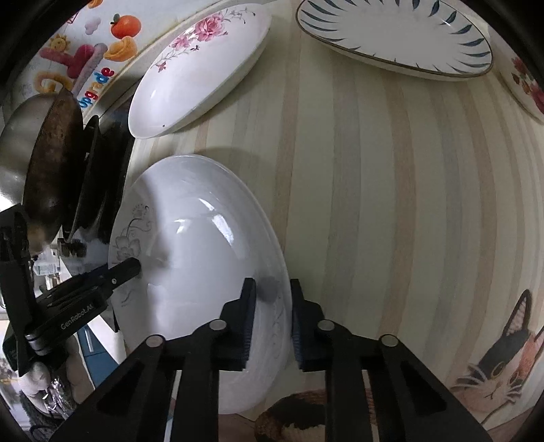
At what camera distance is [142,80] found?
188 millimetres

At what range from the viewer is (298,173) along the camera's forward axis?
0.409ft

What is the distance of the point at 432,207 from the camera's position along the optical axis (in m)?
0.090

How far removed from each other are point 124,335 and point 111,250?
0.294 ft

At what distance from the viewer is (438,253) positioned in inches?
3.41

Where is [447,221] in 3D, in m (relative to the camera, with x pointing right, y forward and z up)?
(0.099, 0.085, 0.005)

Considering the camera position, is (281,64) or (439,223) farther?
(281,64)

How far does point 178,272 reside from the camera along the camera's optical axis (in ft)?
0.543

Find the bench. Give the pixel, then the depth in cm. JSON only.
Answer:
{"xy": [374, 170], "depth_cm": 10.5}

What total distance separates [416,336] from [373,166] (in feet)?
0.334

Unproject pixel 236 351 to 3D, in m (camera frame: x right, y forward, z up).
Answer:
(-0.012, 0.065, -0.043)

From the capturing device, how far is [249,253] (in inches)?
5.16

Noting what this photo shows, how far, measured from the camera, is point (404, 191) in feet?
0.320

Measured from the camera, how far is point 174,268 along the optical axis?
0.167 metres

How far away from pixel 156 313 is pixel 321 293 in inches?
6.33

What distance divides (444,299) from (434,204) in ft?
0.176

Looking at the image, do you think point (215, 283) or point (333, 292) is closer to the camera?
point (333, 292)

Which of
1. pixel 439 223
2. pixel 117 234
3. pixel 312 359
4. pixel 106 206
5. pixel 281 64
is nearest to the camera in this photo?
pixel 312 359

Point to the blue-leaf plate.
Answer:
(398, 34)
